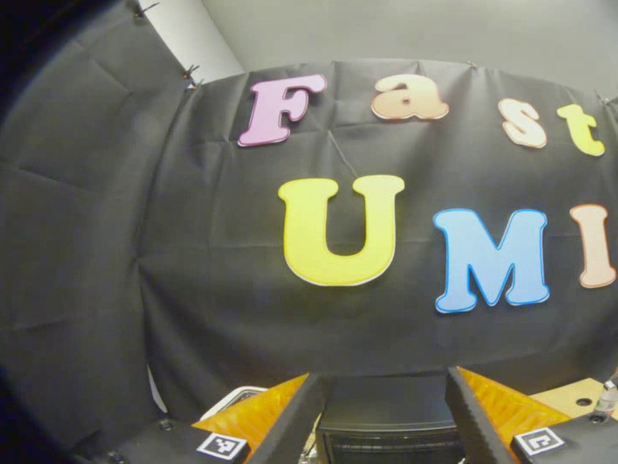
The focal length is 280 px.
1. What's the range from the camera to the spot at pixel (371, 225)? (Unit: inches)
Maybe 27.9 in.
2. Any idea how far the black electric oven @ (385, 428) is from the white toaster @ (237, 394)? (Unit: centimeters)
My estimate is 37.6 cm.
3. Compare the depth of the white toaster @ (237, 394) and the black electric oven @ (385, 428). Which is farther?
That's the white toaster.
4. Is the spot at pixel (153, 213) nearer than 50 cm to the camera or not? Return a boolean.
false
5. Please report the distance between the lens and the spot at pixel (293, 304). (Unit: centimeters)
About 71.7 cm from the camera.
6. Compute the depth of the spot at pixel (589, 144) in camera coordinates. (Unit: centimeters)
Close to 57.4 cm.
